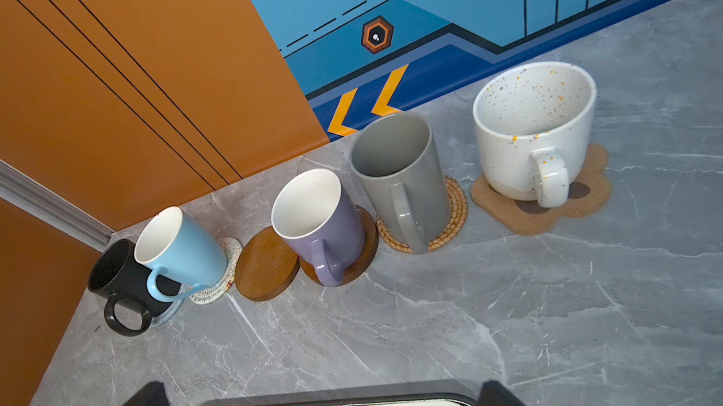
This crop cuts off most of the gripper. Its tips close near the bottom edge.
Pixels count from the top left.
[request] distance left right from fingers to the tan woven coaster at x=456, y=219?
[reply] 14.8 cm to the right
[request] How much more must the gripper move forward for its fingers to be level with the tan woven coaster at x=456, y=219?
[reply] around 25.0 cm
[request] Work out how far left or right the paw-shaped coaster at x=588, y=194 is from the claw.
[reply] 25.4 cm to the right
[request] what's the forward distance to the white woven coaster at x=223, y=275 from the fingertips along the approach axis
[reply] around 33.1 cm
[request] How far should I advance the hand so its fingertips are level with the paw-shaped coaster at x=588, y=194?
[reply] around 21.5 cm
[request] In this picture, the white woven coaster at x=223, y=275 is left of the gripper or right?
[reply] left
